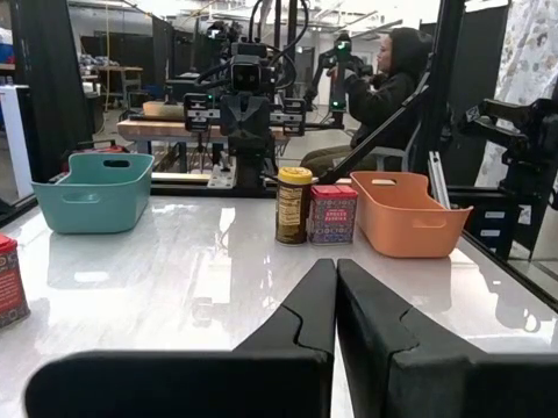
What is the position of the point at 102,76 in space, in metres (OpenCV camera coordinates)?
(-2.044, -1.551, 4.517)

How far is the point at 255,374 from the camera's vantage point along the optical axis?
0.111 feet

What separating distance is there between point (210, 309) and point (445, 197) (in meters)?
0.504

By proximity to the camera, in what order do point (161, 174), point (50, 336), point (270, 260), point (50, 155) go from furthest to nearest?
point (50, 155)
point (161, 174)
point (270, 260)
point (50, 336)

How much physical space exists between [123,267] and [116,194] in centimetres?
12.1

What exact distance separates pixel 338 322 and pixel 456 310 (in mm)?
384

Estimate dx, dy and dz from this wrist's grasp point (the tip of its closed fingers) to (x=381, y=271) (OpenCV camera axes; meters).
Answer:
(0.120, 0.063, 0.385)

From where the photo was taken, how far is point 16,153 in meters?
2.755

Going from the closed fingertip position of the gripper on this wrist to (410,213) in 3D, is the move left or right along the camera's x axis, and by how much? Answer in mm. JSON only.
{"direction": "right", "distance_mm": 160}

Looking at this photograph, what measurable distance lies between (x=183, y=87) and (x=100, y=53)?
2.282m

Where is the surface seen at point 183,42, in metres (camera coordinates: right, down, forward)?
(-0.816, -1.431, 3.288)

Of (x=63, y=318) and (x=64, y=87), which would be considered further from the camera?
(x=64, y=87)

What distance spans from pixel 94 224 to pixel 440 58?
0.630 meters

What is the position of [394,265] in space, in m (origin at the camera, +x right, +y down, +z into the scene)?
(0.160, 0.078, 0.509)

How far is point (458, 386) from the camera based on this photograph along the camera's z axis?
0.128 feet

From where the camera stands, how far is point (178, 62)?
128.83 inches

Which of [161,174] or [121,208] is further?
[161,174]

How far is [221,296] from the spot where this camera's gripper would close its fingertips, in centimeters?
33.9

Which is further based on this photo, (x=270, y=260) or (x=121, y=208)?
(x=121, y=208)

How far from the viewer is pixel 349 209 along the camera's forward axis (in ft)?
1.821

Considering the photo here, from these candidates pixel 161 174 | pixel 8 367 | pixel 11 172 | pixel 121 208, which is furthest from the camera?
pixel 11 172

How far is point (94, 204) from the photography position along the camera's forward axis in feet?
1.786

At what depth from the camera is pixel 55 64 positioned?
306.4 centimetres

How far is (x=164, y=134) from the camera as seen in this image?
176.9 cm

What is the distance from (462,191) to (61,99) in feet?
10.676

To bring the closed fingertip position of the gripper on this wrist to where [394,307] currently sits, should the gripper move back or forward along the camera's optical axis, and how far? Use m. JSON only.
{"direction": "back", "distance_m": 0.037}

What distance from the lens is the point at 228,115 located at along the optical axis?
55.7 cm
